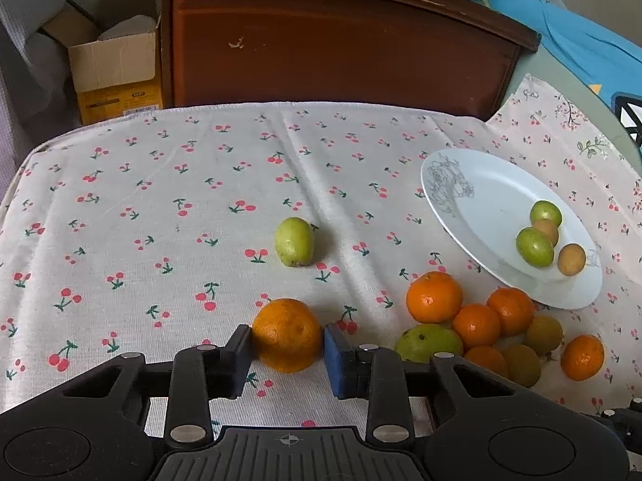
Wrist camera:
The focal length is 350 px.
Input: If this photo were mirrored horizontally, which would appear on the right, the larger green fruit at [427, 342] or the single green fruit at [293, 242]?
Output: the single green fruit
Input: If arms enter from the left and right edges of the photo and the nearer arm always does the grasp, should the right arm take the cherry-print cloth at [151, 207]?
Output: no
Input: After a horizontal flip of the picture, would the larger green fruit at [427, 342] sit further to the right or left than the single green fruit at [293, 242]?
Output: left
